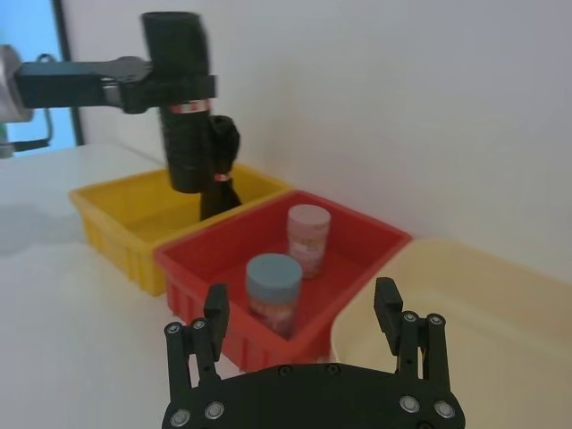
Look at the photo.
How far away does the surface at 266,42 sit from the point where this was shot in cm? Answer in JSON.
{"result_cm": 47.6}
please estimate depth for the surface at 337,393
Answer in cm. Answer in JSON.
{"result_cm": 10.4}
How do the surface at 379,345 and the surface at 159,98 compare, which is closer to the camera? Answer in JSON.
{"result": "surface at 159,98"}
please estimate depth for the surface at 80,15
Answer in cm. Answer in JSON.
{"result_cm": 73.3}
Estimate the distance between the camera and the surface at 304,260. Answer in cm. Answer in JSON.
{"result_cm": 41.5}
